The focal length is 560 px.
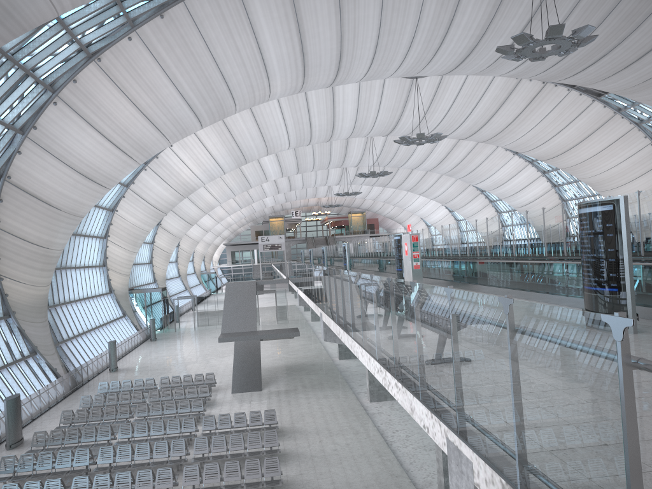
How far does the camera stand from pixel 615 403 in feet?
7.05

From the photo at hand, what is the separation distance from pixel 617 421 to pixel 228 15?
25617 mm

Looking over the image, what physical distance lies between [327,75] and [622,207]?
84.6 ft

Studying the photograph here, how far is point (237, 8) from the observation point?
24644 mm

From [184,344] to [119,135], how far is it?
20.4 m

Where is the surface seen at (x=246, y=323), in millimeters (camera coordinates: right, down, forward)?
(-3826, 3826, 27249)

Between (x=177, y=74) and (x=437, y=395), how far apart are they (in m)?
24.9

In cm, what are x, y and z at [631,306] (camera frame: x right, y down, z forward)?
(415, 84, 765)

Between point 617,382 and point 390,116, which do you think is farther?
point 390,116

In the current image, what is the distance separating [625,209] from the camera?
25.2 ft

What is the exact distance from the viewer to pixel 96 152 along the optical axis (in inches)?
1084

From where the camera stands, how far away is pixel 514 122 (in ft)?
159

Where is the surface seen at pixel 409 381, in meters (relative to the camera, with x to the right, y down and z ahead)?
(0.79, 1.30, 5.34)

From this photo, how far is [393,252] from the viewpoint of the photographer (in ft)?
109

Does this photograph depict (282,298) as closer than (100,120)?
No

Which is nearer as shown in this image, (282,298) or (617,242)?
(617,242)

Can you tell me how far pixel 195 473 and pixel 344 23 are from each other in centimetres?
2095

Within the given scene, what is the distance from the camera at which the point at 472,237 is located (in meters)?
20.5

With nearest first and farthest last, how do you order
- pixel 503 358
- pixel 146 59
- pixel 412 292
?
pixel 503 358, pixel 412 292, pixel 146 59

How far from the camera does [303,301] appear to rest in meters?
23.7

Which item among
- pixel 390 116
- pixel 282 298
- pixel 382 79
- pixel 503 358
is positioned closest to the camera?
pixel 503 358

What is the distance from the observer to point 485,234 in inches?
758

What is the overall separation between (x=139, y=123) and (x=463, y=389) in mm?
26854
